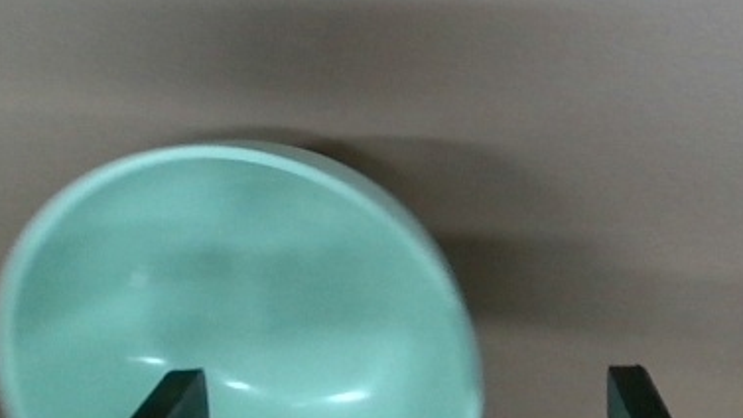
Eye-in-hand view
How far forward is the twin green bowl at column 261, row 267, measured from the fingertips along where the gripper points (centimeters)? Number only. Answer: 8.6
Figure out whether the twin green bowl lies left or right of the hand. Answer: left
